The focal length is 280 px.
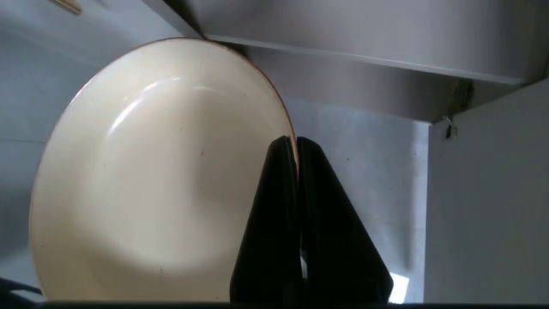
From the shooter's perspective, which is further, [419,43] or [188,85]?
[419,43]

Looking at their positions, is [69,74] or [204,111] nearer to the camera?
[204,111]

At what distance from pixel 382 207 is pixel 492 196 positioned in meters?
0.43

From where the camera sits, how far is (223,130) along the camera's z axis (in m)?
0.16

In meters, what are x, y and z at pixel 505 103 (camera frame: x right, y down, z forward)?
(0.232, -0.050, 0.281)

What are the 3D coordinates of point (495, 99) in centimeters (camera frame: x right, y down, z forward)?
(24.1, -5.7, 30.5)

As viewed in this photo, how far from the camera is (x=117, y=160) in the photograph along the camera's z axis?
6.72 inches

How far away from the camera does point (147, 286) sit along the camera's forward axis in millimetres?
154

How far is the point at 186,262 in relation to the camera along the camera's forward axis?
6.29 inches

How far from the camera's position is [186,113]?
16.9cm

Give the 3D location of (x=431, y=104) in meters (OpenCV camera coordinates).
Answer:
(0.317, -0.097, 0.563)

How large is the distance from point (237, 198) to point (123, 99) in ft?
0.30

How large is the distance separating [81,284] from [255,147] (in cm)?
11.7

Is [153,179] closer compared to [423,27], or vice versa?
[153,179]

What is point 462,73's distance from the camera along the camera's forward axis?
1.031 ft

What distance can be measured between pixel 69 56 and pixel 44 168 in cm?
64.0

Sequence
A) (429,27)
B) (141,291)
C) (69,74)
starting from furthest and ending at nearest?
1. (69,74)
2. (429,27)
3. (141,291)

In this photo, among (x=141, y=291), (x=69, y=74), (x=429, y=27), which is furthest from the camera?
(x=69, y=74)

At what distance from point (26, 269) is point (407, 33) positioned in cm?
94.0

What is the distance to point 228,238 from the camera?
157 millimetres

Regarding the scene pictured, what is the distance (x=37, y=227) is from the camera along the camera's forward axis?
148 mm

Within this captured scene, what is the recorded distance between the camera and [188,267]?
0.520 ft

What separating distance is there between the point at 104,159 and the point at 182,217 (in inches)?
2.34
